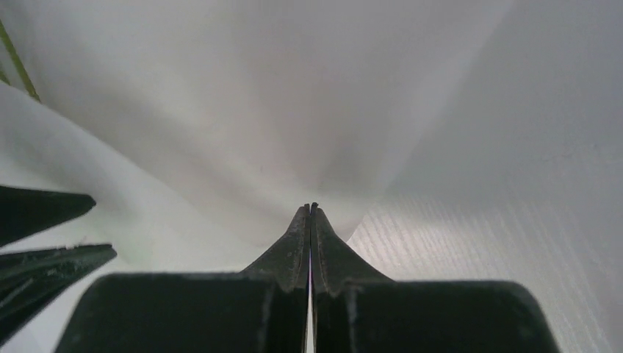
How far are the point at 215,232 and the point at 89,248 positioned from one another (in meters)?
0.07

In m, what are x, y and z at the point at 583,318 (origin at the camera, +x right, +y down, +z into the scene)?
(0.118, 0.062, 0.137)

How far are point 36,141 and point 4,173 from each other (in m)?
0.07

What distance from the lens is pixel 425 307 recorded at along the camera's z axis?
3.1 cm

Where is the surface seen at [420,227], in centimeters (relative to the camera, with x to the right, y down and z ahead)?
(5.1, 2.5, 15.3)

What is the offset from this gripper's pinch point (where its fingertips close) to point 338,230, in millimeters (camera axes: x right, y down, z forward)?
(15, 12, 21)

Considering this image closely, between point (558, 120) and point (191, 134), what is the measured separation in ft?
0.59

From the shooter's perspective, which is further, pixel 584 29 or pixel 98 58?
pixel 98 58

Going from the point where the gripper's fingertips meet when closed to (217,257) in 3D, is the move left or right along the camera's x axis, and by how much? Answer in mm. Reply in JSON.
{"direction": "left", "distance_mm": 63}

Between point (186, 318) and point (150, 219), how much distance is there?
0.732 ft

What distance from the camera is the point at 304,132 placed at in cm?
16.0

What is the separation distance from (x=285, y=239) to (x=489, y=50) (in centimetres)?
10.6

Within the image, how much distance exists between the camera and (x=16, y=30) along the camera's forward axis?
0.22 m

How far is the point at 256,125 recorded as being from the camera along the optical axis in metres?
0.17

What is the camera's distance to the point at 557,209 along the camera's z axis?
129 millimetres

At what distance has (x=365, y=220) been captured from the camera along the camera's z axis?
16.2 centimetres

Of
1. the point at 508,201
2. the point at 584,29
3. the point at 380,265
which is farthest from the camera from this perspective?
the point at 380,265

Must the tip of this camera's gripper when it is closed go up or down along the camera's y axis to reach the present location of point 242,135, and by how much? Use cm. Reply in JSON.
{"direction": "up", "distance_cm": 3.9}

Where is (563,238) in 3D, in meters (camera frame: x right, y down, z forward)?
(0.104, 0.026, 0.131)

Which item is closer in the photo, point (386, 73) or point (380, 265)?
point (386, 73)

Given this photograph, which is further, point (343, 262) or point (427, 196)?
point (427, 196)

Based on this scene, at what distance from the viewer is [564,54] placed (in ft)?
0.37

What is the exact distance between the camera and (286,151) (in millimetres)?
167

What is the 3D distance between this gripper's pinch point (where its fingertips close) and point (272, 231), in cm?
4.7

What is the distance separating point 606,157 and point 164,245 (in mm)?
252

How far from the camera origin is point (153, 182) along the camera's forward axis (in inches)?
8.39

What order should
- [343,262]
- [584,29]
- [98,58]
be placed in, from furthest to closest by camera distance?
[98,58]
[584,29]
[343,262]
